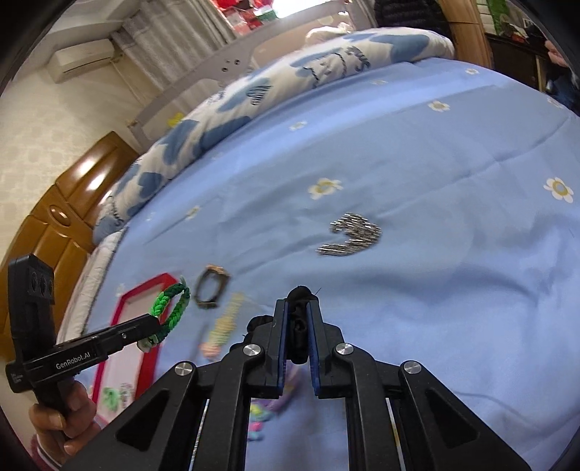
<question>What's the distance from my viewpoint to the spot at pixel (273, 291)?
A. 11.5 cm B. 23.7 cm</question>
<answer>B</answer>
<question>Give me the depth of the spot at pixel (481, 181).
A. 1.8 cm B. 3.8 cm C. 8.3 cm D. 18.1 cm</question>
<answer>D</answer>
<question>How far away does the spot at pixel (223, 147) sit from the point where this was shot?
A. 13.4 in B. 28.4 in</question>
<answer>B</answer>
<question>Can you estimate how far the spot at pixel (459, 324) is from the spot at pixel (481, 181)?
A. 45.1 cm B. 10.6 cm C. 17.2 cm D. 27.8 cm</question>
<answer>C</answer>
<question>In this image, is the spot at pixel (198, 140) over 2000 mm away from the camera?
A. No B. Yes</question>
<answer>A</answer>
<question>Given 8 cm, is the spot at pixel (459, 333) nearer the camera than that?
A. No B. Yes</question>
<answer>A</answer>
